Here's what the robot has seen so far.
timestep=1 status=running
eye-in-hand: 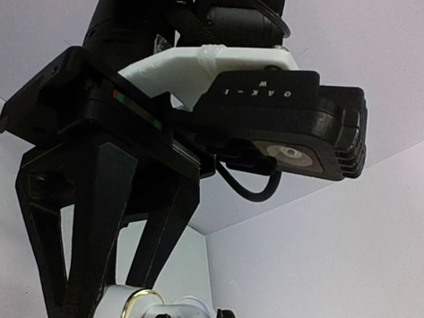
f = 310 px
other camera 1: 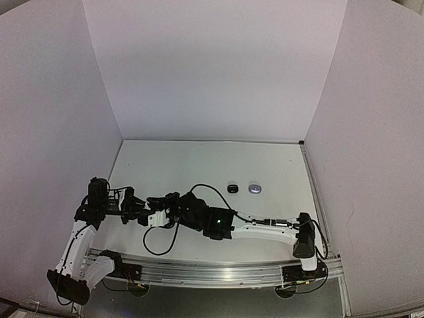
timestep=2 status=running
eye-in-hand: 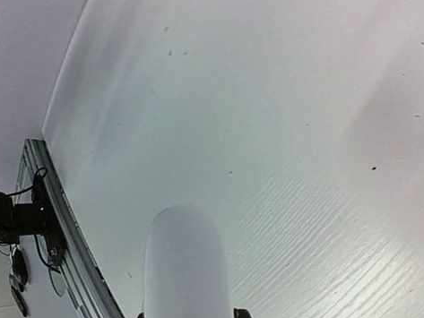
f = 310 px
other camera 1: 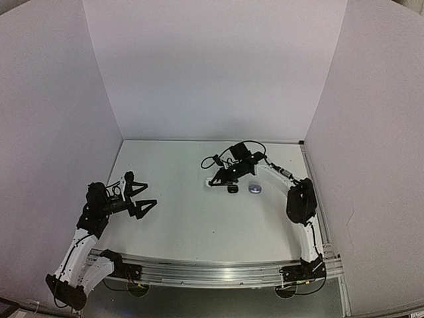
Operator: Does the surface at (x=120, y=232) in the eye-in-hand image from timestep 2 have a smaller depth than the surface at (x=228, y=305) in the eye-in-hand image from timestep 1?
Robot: yes
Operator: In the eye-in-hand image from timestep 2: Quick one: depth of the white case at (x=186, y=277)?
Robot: ~2.8 inches
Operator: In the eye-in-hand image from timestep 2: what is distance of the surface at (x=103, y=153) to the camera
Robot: ~16.7 inches
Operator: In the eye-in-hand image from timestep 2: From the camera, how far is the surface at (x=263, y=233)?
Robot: ~9.7 inches
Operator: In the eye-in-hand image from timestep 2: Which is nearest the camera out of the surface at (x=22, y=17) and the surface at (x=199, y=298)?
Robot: the surface at (x=199, y=298)
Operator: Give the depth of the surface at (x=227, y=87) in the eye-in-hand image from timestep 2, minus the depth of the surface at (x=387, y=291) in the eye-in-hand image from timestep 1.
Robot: -10.5 inches
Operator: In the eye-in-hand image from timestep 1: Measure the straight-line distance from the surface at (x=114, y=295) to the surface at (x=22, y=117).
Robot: ~3.1 inches
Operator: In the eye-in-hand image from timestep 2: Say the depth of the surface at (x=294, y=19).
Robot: ~9.2 inches
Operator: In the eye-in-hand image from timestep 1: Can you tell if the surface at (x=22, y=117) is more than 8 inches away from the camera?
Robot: no
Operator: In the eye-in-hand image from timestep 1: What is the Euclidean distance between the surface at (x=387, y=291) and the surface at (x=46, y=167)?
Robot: ~26.6 inches
